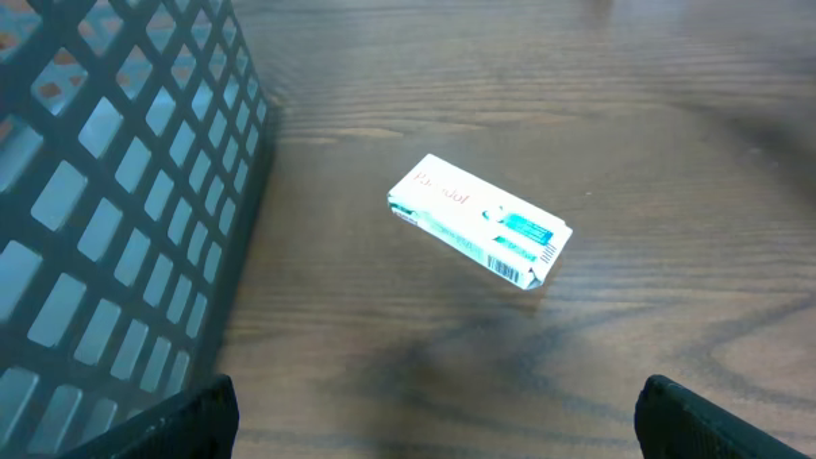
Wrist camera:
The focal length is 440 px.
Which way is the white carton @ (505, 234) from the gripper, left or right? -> Right, that's it.
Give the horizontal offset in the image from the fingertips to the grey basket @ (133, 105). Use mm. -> About 140 millimetres to the left.
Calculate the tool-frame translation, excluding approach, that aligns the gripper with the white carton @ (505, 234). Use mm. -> Move 47 millimetres to the right and 54 millimetres down.
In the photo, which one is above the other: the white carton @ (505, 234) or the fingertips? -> In the photo, the white carton @ (505, 234) is above the fingertips.
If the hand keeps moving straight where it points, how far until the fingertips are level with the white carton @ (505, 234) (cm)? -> That'd be 20.3 centimetres.
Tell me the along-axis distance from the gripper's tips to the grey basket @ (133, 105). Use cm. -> That'd be 13.7 centimetres.
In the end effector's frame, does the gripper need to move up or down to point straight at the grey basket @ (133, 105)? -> For pointing at the grey basket @ (133, 105), the required vertical shift in the tool frame is up.
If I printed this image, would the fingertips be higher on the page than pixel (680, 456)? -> Yes.
